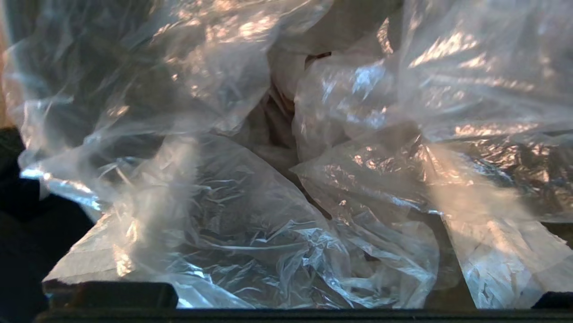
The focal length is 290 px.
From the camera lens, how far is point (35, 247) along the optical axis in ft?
1.13

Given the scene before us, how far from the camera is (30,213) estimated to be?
1.426 feet

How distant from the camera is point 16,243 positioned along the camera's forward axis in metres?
0.33
